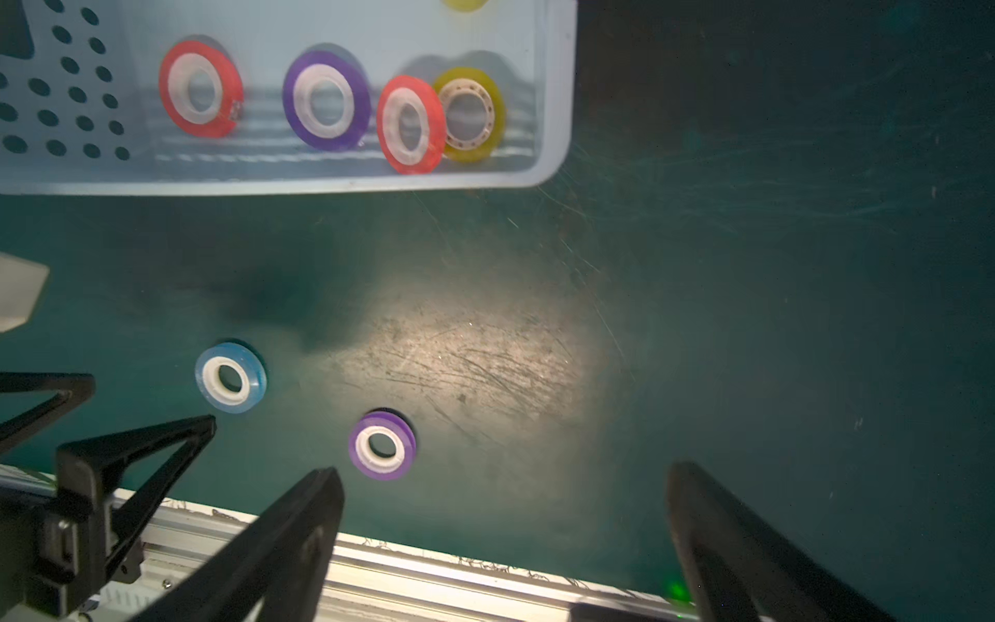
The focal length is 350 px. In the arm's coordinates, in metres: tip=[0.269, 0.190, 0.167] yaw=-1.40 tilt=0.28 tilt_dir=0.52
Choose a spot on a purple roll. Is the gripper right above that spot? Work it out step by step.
Purple roll: pixel (316, 68)
Where the gripper would land: (519, 328)
Error right in the picture ≈ -0.131 m
Error up in the picture ≈ 0.157 m
Picture right, in the arm's axes = (cos(yaw), sin(yaw)) = (cos(-1.40), sin(-1.40)) = (0.170, -0.985)
Picture up, in the arm's axes = (-sin(yaw), cos(yaw)) = (0.985, 0.170)
Move = error right × picture right + error up × picture up = -0.131 × (0.170, -0.985) + 0.157 × (0.985, 0.170) = (0.132, 0.156) m
New position = tip + move = (0.269, 0.190) + (0.132, 0.156) = (0.401, 0.346) m
Distance to move = √(0.132² + 0.156²) = 0.204 m
Lined up (within 0.02 m)? 0.204 ≥ 0.02, so no
